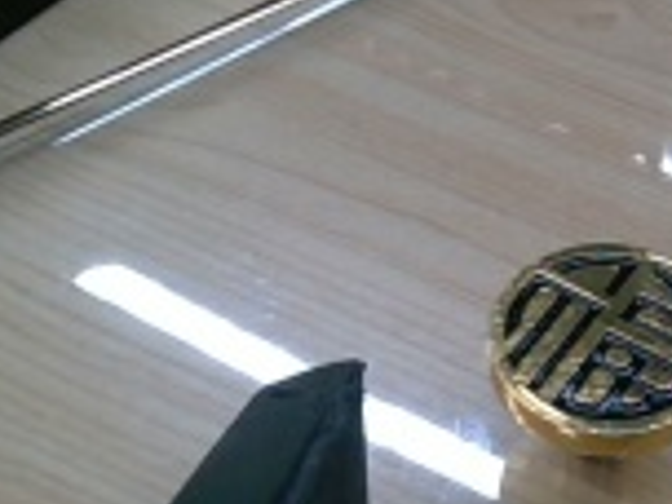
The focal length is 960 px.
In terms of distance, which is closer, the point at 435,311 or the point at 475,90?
the point at 435,311

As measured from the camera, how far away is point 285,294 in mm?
177

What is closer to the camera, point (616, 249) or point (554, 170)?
point (616, 249)

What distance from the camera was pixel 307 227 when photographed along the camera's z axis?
0.615 ft

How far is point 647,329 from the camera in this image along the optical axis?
0.125 m

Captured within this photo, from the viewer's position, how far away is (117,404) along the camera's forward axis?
0.548 ft

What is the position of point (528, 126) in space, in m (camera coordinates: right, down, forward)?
(0.040, -0.026, 0.197)

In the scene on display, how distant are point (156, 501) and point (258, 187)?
0.068 meters

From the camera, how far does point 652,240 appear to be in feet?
0.565

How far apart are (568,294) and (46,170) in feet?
0.388

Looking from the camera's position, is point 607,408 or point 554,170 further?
point 554,170

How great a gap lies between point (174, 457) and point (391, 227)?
0.058 m

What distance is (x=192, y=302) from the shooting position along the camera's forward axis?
0.180m

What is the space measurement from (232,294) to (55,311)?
31 mm

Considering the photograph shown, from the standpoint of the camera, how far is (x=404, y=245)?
0.181m

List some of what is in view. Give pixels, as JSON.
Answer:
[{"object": "glass lid", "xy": [55, 271]}]

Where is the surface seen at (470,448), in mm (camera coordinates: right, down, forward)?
(21, 31, 150)

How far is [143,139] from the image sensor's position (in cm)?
21.1
